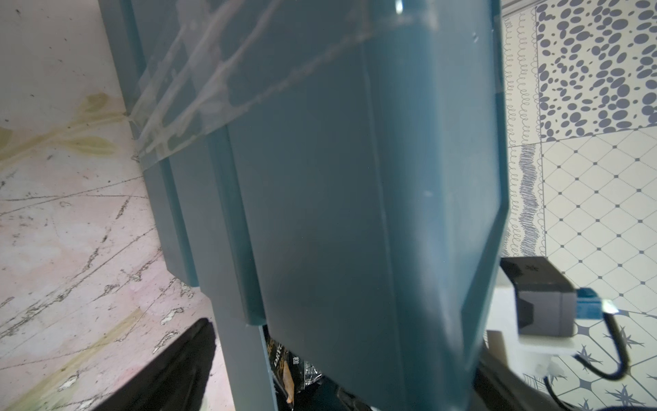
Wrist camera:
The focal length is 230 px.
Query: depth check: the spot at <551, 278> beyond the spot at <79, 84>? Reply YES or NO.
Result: NO
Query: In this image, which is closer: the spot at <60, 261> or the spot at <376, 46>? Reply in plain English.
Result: The closer one is the spot at <376, 46>.
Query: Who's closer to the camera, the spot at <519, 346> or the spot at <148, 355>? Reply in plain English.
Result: Closer: the spot at <519, 346>
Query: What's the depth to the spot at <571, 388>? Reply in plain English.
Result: It's roughly 0.541 m from the lens.
